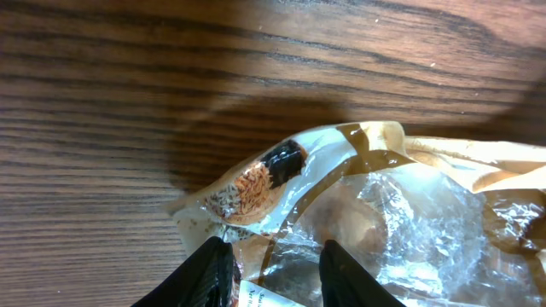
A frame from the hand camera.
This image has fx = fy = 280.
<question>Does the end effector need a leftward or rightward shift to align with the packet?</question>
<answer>Right</answer>
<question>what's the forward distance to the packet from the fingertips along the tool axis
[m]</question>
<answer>Roughly 0.014 metres</answer>
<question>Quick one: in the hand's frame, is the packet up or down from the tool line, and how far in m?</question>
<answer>0.011 metres up</answer>
